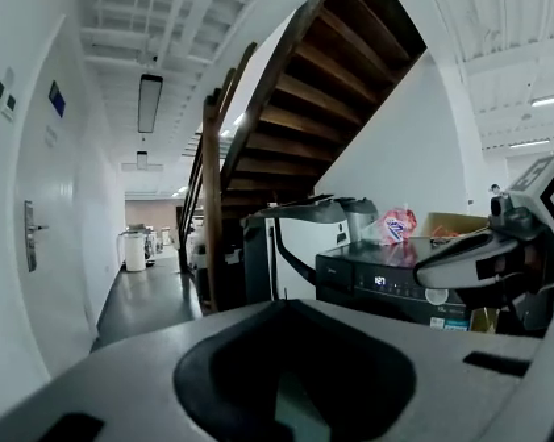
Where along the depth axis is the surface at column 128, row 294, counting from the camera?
98.2 in
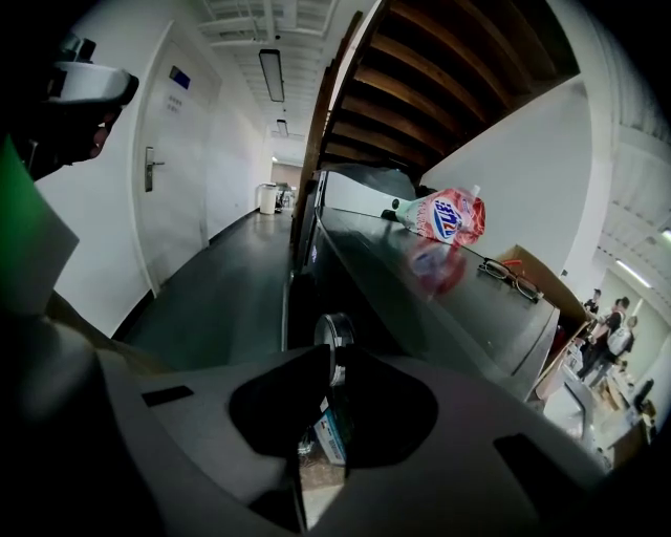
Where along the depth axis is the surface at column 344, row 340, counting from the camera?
4.6 in
